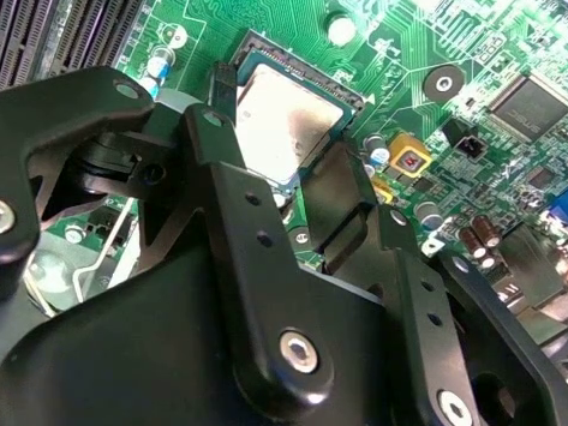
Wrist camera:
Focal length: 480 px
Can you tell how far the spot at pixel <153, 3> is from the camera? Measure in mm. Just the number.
127
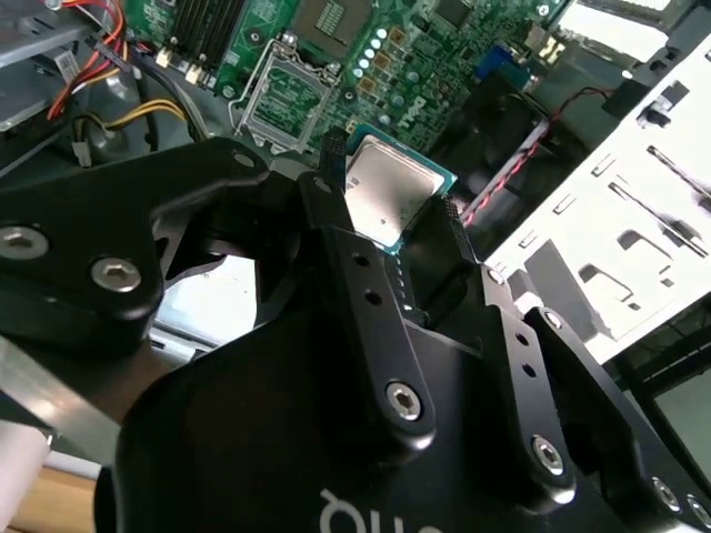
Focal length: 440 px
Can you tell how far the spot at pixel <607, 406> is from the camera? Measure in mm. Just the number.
103
